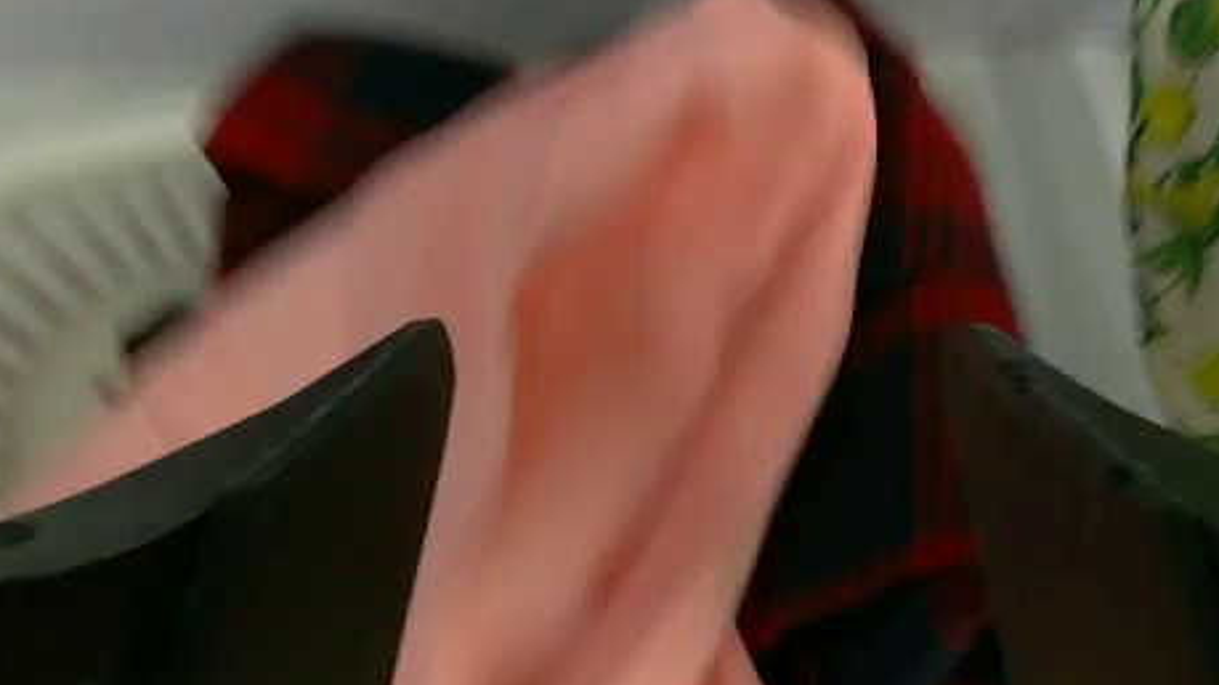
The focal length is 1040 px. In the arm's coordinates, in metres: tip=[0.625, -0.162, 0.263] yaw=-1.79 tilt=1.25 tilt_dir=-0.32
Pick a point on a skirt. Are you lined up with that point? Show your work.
Skirt: at (636, 471)
Spot straight below the gripper: (618, 410)
Error right in the image: about 0.004 m
Error up in the image: about -0.011 m
Image right, in the arm's axes = (cos(yaw), sin(yaw)) = (cos(-1.79), sin(-1.79)) = (-0.217, -0.976)
Image up, in the arm's axes = (-sin(yaw), cos(yaw)) = (0.976, -0.217)
Move = error right * image right + error up * image up = 0.004 * (-0.217, -0.976) + (-0.011) * (0.976, -0.217) = (-0.012, -0.002) m
Target = tip + move = (0.625, -0.162) + (-0.012, -0.002) = (0.613, -0.164) m
Distance to move = sqrt((-0.012)^2 + (-0.002)^2) = 0.012 m
Lined up (within 0.02 m)? 0.012 < 0.02, so yes
